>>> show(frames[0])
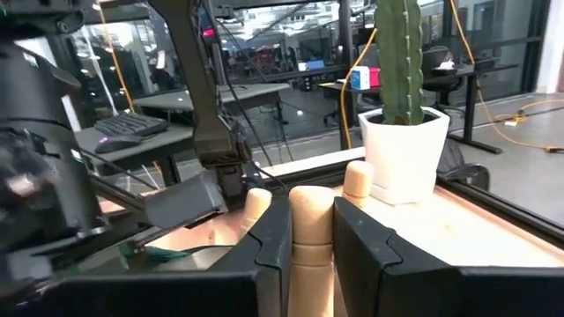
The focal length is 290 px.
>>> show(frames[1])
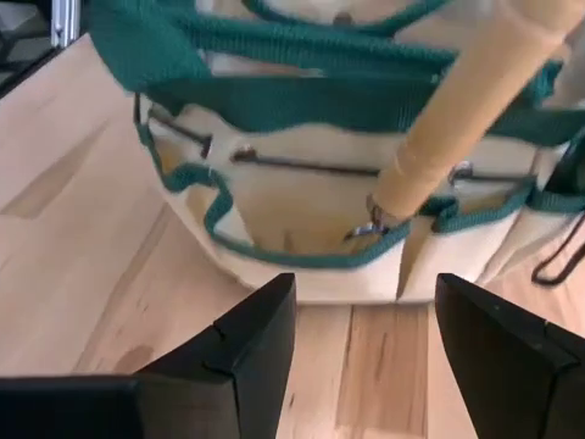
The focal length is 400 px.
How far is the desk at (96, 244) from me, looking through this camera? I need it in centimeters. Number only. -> 27.4
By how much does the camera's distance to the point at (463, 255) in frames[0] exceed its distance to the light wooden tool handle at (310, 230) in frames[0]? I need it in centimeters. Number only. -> 25.3
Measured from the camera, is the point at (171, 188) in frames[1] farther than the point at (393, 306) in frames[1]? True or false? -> false
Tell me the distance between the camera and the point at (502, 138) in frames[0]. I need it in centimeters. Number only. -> 291.4
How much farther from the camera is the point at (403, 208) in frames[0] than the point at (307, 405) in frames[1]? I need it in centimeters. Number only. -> 27.4
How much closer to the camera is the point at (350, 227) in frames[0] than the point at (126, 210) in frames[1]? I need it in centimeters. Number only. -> 21.5
